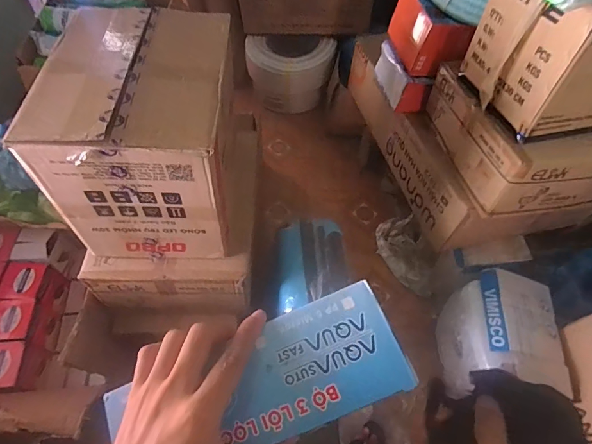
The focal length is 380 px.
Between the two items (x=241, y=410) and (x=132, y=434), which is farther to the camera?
(x=241, y=410)

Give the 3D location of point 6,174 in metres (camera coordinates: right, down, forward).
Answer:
(-0.902, -0.146, 1.150)

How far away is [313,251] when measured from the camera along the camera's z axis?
102.2 centimetres

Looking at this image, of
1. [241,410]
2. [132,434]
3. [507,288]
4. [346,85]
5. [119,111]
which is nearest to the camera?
[132,434]

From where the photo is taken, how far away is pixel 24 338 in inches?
42.10

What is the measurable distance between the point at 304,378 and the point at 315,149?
183.4 cm

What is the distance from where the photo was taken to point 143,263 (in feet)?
2.995

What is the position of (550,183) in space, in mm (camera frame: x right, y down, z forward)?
(644, -96, 967)

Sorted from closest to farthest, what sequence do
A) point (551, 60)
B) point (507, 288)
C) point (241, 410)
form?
point (241, 410) < point (551, 60) < point (507, 288)

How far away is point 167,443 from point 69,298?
4.171ft

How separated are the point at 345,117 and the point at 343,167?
24.4cm

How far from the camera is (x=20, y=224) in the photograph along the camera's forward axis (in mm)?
1069

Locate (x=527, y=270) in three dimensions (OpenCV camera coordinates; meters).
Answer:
(0.860, 0.180, 1.415)

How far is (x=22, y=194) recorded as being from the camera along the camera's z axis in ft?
3.840

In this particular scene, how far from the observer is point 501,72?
0.911m

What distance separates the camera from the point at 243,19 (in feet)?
6.191

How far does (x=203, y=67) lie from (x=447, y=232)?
0.863m

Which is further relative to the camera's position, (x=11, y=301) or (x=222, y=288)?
(x=11, y=301)

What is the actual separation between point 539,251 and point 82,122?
1.620m

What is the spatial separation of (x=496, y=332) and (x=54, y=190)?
119.5cm

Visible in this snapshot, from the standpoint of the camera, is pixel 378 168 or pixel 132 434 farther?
pixel 378 168

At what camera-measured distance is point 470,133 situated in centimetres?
104.4

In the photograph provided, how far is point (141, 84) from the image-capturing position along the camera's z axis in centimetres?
68.7
